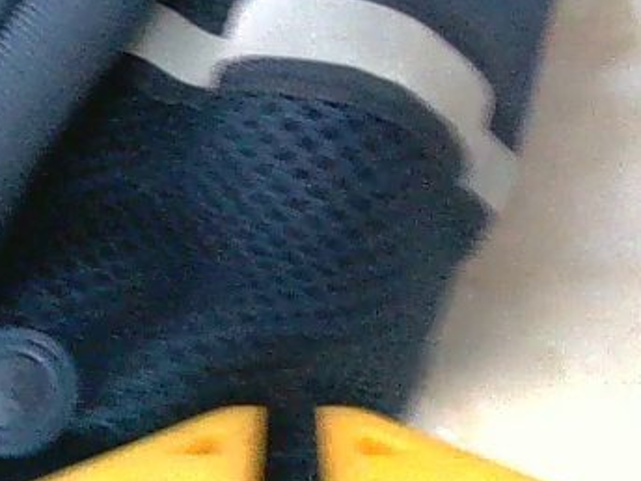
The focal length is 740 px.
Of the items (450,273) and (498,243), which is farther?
(498,243)

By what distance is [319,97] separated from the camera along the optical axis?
0.091 m

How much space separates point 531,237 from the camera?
0.162m

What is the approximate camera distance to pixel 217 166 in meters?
0.094

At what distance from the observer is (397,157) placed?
0.094m

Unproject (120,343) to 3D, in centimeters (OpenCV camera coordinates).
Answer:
(-2.4, 1.2, 9.0)

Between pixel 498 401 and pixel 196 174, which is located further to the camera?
pixel 498 401

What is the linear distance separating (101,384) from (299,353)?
0.94 inches

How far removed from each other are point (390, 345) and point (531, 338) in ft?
0.232

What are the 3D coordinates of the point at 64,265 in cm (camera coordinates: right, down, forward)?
(-3.3, 0.3, 9.4)

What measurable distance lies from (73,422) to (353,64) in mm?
55

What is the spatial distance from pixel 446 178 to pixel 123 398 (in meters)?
0.050

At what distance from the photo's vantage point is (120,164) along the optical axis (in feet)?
0.320

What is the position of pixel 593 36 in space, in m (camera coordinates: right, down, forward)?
(0.061, -0.046, 0.163)

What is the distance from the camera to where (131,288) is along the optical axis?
9.2 centimetres

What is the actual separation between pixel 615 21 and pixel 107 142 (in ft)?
0.391

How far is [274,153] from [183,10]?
0.099 feet

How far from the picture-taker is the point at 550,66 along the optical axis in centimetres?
16.7

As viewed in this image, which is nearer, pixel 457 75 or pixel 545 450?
pixel 457 75

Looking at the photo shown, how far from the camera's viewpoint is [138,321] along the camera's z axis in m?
0.091

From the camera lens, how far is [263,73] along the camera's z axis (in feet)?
0.307
